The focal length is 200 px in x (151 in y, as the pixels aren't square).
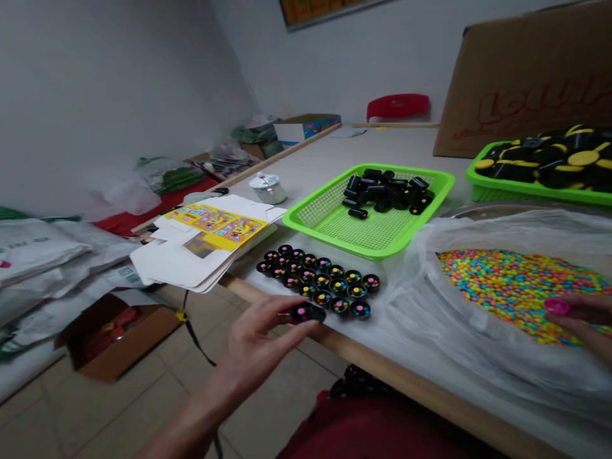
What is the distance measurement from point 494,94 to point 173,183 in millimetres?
1665

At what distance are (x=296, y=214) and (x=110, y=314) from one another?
1.434m

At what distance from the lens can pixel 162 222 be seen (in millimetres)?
587

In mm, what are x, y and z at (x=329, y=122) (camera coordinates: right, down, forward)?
(189, -1099, 1569)

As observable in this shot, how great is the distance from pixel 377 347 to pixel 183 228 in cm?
51.5

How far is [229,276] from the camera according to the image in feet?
1.423

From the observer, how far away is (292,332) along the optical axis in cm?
22.4

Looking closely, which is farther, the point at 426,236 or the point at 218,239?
the point at 218,239

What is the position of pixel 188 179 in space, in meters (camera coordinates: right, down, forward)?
(-0.775, -0.450, 1.494)

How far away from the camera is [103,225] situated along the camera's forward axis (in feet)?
4.645

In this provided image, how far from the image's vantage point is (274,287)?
406 mm

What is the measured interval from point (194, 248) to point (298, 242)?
8.46 inches

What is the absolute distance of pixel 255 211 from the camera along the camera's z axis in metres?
0.509

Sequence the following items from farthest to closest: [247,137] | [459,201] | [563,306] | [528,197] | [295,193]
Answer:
1. [247,137]
2. [295,193]
3. [459,201]
4. [528,197]
5. [563,306]

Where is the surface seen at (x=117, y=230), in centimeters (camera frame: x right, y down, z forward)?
(-110.7, 0.8, 138.0)

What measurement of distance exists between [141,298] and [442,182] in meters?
1.483

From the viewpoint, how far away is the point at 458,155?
0.613m

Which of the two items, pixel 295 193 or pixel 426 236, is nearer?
pixel 426 236

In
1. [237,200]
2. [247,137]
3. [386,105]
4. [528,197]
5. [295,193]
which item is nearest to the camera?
[528,197]

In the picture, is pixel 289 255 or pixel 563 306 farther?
pixel 289 255

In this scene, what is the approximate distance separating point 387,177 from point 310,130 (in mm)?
1331

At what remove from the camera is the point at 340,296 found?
1.091 ft

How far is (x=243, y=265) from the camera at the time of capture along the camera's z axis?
0.467 m
